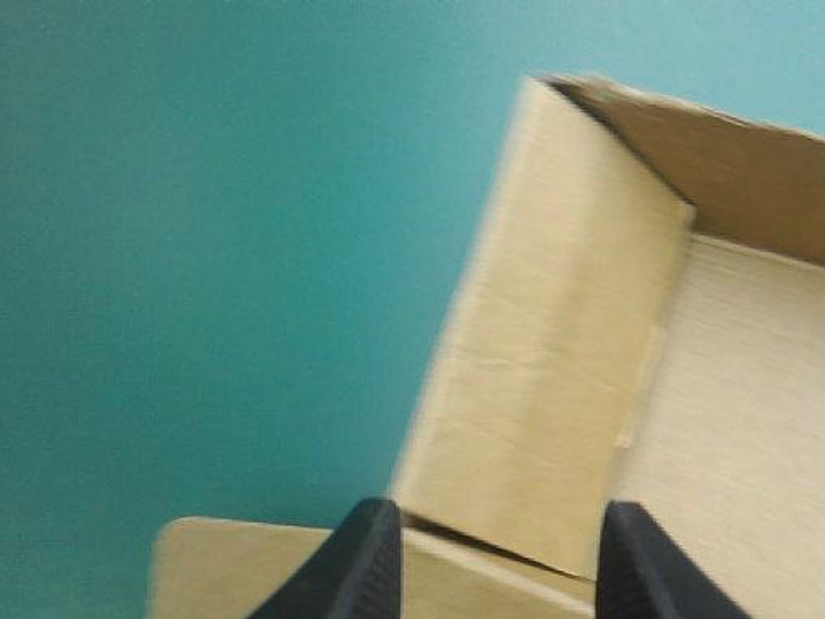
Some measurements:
Where is the box at (726,322) left-right relative to the gripper fingers, and how far, in millimetres? Tell me briefly.
Just about 106 mm to the right.
Ignoring left-right and up-down, how far ahead of the fingers along the gripper's pointing direction is the box at (726,322), in millimetres? Tell me briefly.
Approx. 244 mm.
